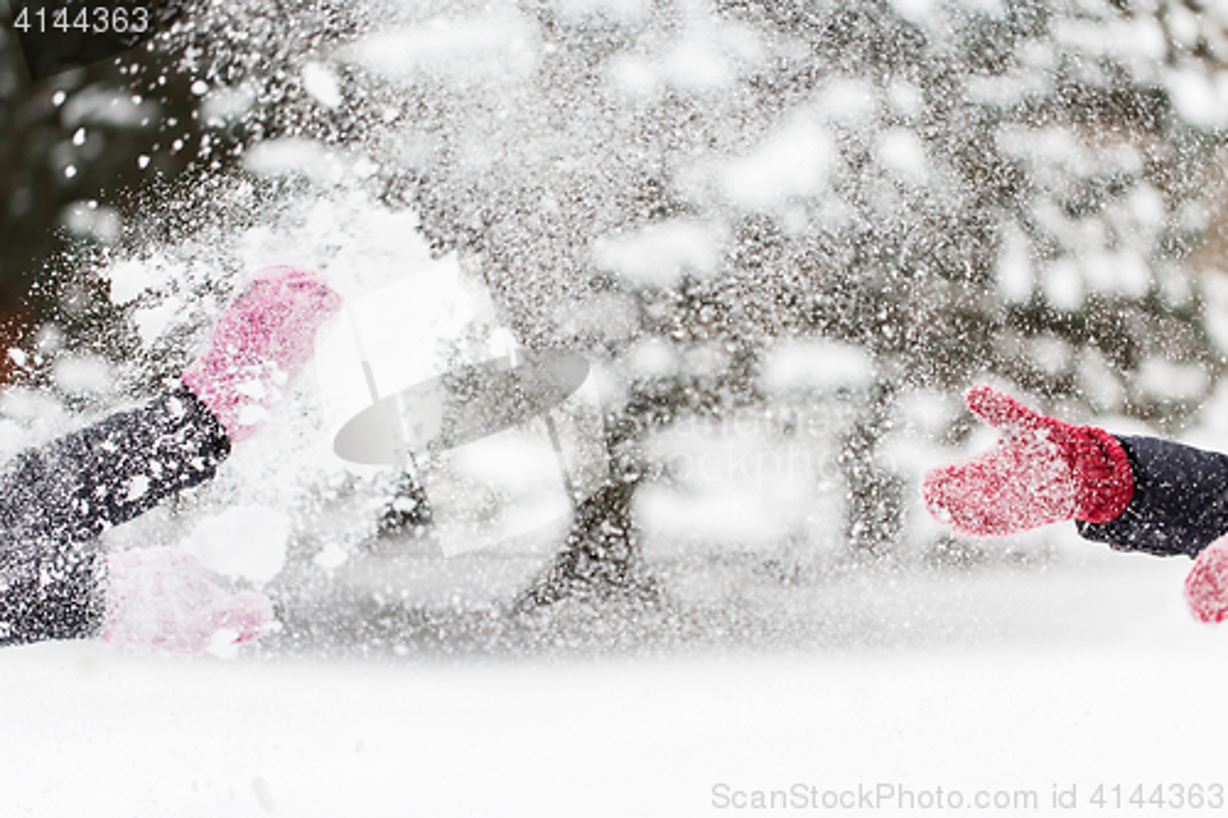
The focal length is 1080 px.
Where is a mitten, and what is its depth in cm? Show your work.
Pixel: (1030, 472)
Edges: (924, 480), (1128, 467)
Apparent span = sqrt((1128 - 924)**2 + (480 - 467)**2) = 204 px
Physical span ~ 21.0 cm
Distance = focal length * physical span / apparent span = 1080 * 21.0 / 204 = 111.2 cm
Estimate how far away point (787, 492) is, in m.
1.09
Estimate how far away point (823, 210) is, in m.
1.10
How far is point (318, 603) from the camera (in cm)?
116.7
